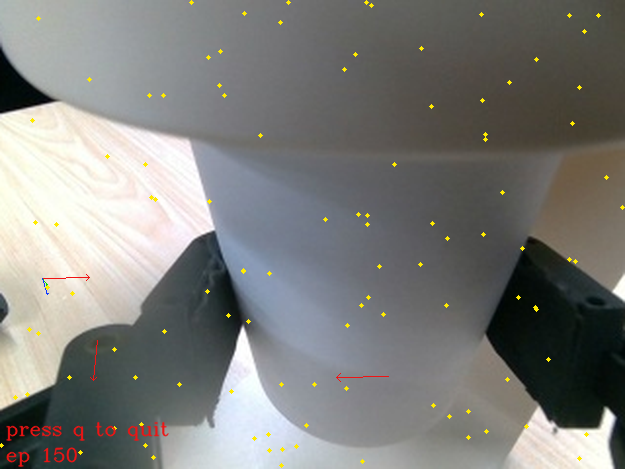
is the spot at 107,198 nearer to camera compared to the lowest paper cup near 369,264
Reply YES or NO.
NO
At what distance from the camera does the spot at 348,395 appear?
About 0.079 m
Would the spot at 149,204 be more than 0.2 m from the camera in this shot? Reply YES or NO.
YES
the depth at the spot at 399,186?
About 0.050 m
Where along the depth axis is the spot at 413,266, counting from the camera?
About 0.059 m
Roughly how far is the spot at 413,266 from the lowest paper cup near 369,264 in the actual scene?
About 0.006 m
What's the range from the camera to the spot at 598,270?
About 0.096 m
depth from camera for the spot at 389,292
About 0.062 m
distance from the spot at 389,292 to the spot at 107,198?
About 0.317 m
